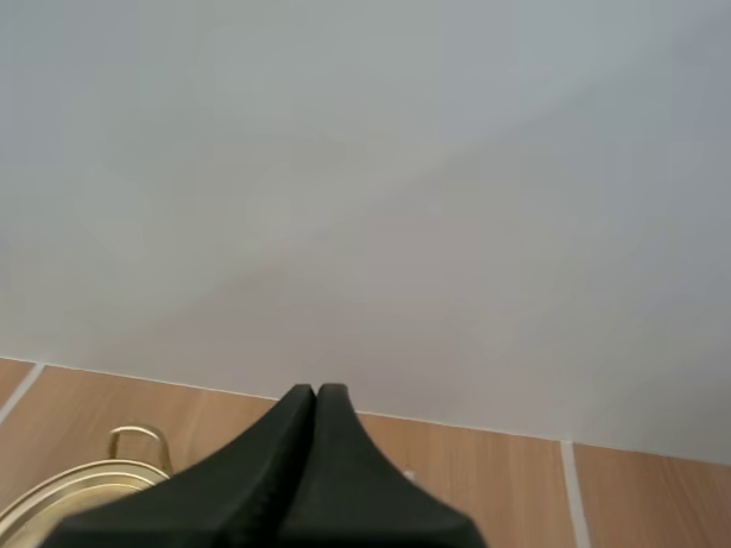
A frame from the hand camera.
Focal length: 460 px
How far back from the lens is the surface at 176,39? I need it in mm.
264 mm
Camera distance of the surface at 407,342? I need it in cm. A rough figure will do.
42 cm
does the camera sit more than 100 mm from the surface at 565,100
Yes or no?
yes
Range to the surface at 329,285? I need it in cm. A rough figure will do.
38 cm
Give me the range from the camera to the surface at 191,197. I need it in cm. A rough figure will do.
34 cm
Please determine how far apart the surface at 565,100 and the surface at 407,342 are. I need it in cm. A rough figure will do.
24 cm
